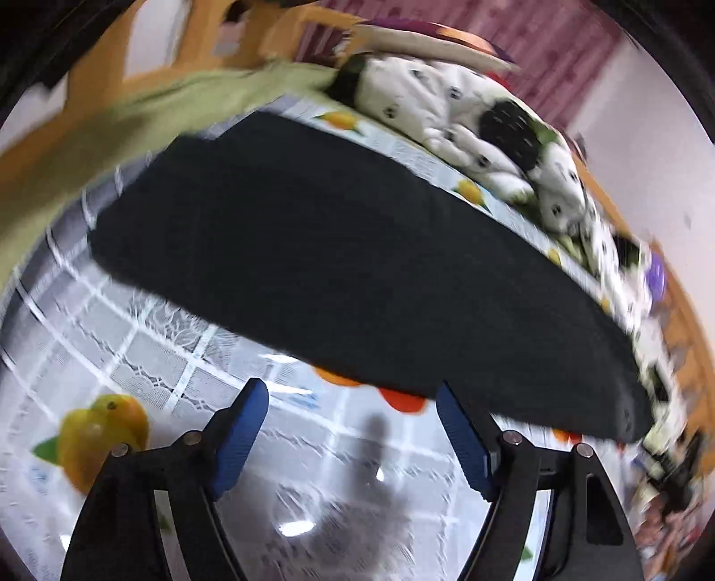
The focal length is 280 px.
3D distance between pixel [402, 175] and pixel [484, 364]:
10.0 inches
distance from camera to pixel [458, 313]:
7.8 inches
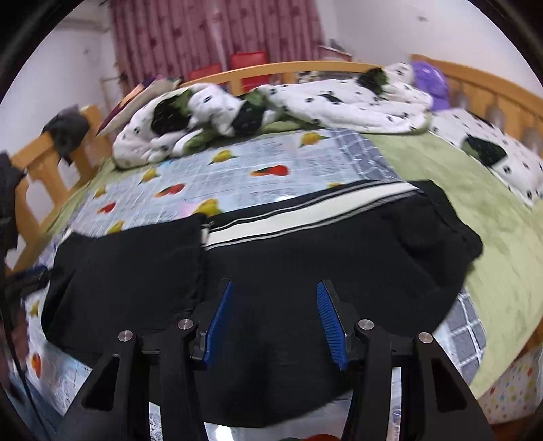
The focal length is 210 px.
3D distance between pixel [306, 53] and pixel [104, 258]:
101.9 inches
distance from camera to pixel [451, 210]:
8.3 inches
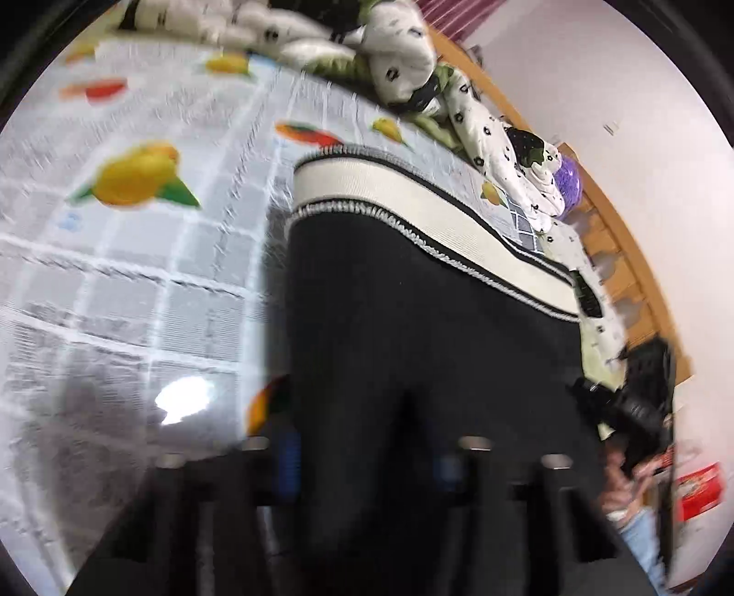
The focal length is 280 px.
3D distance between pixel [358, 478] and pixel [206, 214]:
5.8 inches
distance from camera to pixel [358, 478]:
3.3 inches
